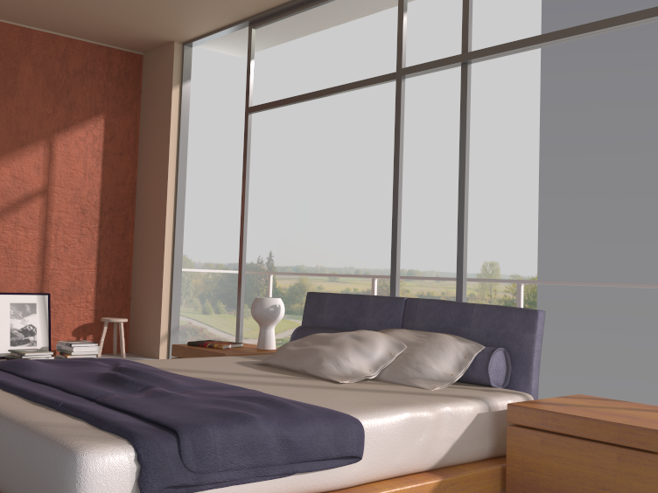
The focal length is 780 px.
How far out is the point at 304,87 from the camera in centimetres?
2411

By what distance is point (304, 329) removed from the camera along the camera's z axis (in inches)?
184

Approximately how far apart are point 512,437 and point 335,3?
152 inches

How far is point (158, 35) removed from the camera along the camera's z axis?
6.82 metres

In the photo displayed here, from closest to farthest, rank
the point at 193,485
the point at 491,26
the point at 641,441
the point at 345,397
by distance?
the point at 193,485, the point at 641,441, the point at 345,397, the point at 491,26

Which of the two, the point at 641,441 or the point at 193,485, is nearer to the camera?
the point at 193,485

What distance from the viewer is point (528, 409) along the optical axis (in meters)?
3.17

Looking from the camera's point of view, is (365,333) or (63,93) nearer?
(365,333)

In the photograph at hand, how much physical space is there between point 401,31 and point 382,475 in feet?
10.2

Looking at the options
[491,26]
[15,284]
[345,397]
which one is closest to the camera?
[345,397]

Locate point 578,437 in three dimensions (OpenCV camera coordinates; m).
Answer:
(0.95, 0.73, 3.04)

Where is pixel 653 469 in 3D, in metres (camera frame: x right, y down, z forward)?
(1.13, 0.78, 2.79)

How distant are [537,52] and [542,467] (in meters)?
23.3

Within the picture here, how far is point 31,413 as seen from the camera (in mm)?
2557

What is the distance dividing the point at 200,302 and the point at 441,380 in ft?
67.6

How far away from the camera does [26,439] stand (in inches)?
91.8

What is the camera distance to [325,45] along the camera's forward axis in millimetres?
24186

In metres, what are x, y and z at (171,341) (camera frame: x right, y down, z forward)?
(-1.41, 0.85, 6.92)

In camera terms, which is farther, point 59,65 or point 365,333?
point 59,65

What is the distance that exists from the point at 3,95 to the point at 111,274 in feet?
6.09

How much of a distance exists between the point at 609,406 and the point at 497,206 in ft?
70.5

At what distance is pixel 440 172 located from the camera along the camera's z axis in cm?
2422

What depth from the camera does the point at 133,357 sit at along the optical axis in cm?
688
